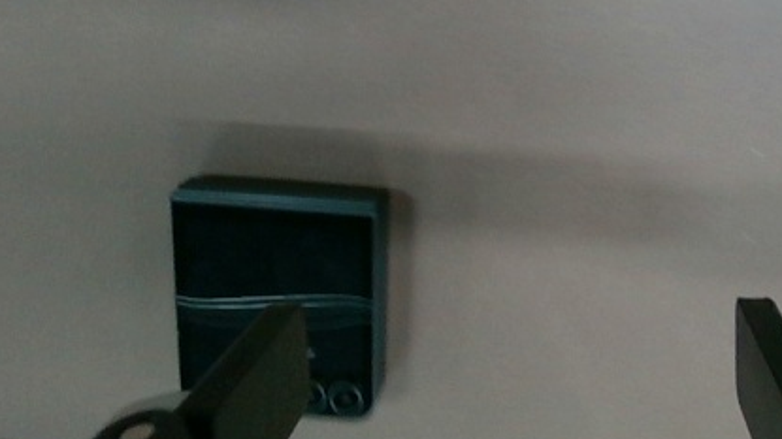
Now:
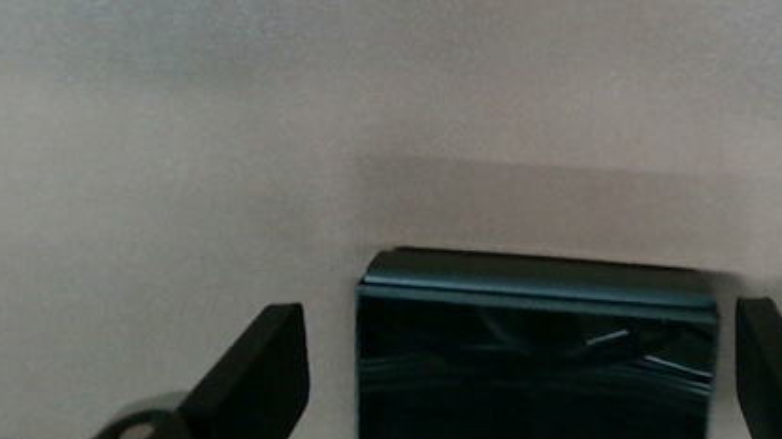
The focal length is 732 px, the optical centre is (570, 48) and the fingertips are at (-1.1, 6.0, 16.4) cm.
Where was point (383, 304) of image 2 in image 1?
[195, 210]
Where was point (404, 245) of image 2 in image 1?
[211, 172]
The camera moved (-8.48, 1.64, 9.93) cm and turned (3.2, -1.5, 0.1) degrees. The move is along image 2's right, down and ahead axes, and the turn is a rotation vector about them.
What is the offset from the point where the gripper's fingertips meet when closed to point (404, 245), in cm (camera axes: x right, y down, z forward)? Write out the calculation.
In image 1: (211, 172)
Lens distortion: small
With the camera's turn undone = (211, 172) rotated by (-3.2, 1.5, -0.1) degrees = (231, 213)
Parallax in x = 231 - 404 = -173 px
Pixels from centre = 231 - 570 = -339 px
Depth = (focal length · move right - pixels from centre · move ahead) / parallax = (732 · (-8.48) - (-339) · 9.93) / (-173) = (-6207.36 - (-3366.27)) / (-173) = -2841.09 / (-173) = 16.4 cm
Right of the camera = (x - centre x) · depth / focal length = (404 - 570) · 16.4 / 732 = -3.7 cm
Down from the camera = (y - centre y) · depth / focal length = (245 - 48) · 16.4 / 732 = 4.4 cm
Offset = (right, down, depth) - fingertips = (-3.7, 4.4, 16.4) - (-1.1, 6.0, 16.4) = (-2.6, -1.6, 0.0) cm
Would closing now pinch that exact spot? maybe
